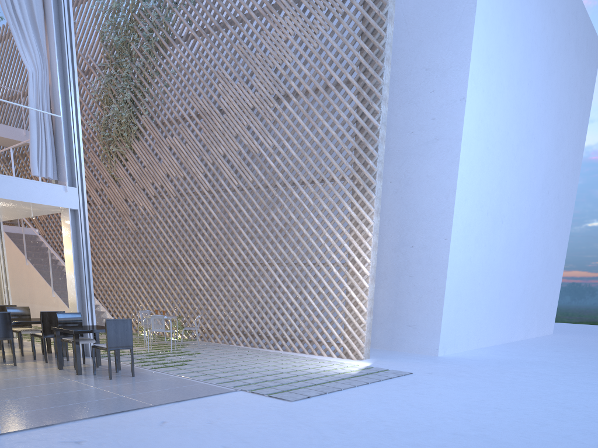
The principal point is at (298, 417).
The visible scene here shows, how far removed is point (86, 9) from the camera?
591cm

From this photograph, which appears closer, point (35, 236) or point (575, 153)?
point (35, 236)

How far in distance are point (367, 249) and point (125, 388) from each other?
8.79ft

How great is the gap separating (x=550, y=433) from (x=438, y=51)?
4283 millimetres

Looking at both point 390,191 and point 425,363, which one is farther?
point 390,191

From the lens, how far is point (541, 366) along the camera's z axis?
4.76m

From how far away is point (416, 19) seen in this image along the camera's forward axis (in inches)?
188

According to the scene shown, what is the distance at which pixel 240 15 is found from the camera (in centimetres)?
469

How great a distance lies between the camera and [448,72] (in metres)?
4.66

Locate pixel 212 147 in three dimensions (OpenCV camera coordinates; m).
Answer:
(-0.94, -2.91, 5.19)

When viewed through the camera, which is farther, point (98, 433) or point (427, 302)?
point (427, 302)

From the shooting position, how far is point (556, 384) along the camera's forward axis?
3.84m

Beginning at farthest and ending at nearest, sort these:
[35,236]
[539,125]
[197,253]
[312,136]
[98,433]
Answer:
[35,236], [539,125], [197,253], [312,136], [98,433]

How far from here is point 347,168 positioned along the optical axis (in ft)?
14.6

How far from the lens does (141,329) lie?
20.4ft

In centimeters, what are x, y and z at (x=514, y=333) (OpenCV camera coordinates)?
(320, -125, 715)

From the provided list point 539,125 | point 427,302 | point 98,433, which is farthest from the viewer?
point 539,125

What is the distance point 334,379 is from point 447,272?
2.25m

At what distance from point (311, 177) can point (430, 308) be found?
182 cm

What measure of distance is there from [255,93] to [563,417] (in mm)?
4259

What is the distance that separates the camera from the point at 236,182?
16.8 ft

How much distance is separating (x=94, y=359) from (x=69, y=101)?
212 centimetres

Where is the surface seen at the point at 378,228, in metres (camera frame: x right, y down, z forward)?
(0.75, -1.78, 4.55)
